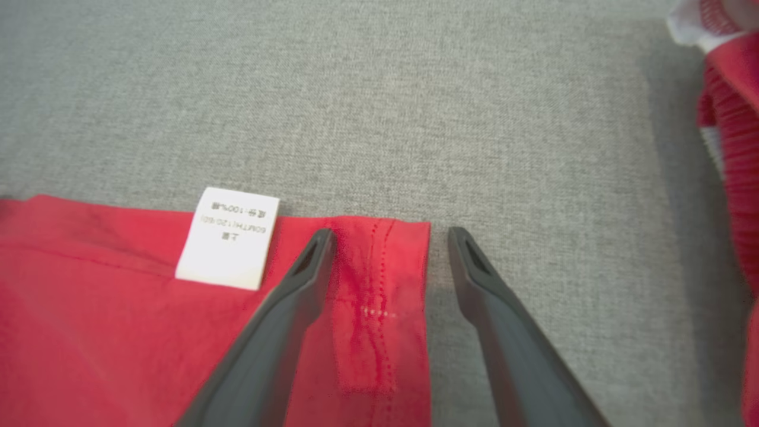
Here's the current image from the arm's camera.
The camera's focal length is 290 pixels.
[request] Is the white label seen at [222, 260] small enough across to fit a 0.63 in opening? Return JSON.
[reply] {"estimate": false}
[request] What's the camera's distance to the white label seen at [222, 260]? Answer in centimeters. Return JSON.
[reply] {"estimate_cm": 9.6}
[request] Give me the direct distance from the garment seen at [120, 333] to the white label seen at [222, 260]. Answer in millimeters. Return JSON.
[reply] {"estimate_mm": 45}
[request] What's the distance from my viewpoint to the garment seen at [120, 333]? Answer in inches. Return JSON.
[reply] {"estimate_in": 3.8}
